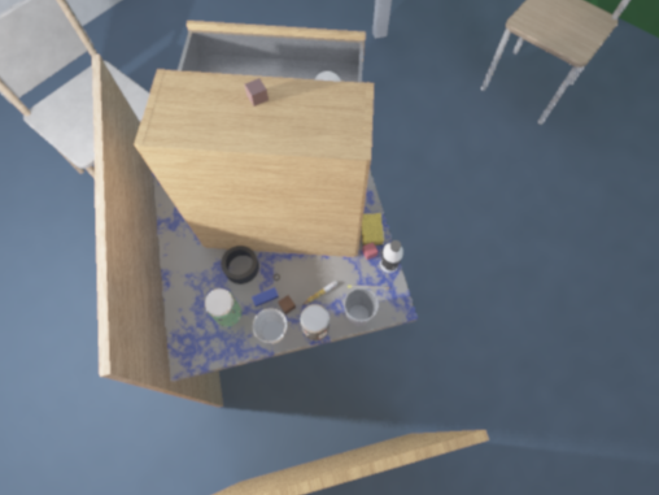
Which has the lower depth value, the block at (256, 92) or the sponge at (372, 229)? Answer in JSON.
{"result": "block"}
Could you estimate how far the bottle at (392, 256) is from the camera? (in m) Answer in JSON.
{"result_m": 1.23}
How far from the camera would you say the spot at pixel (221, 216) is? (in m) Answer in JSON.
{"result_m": 1.15}
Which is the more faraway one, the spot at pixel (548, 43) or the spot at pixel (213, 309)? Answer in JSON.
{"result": "spot at pixel (548, 43)"}
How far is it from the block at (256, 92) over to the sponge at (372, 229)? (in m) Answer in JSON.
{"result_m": 0.59}
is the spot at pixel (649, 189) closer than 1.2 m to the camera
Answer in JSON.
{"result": false}
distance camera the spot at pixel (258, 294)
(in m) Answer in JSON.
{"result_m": 1.29}
